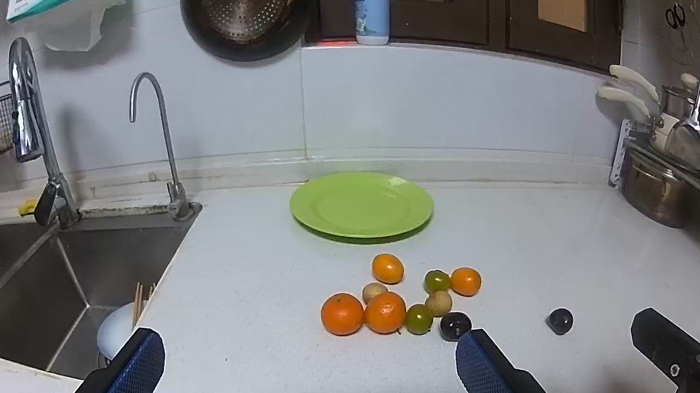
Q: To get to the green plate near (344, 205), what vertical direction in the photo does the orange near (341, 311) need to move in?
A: up
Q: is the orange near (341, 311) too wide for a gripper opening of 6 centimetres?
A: no
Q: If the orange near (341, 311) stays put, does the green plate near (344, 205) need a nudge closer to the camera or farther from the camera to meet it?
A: closer
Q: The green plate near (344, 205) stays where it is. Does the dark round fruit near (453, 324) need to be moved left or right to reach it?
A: left
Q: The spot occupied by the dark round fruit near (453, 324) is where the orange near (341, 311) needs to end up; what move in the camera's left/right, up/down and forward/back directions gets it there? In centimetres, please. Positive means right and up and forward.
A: [10.3, -1.2, -1.7]
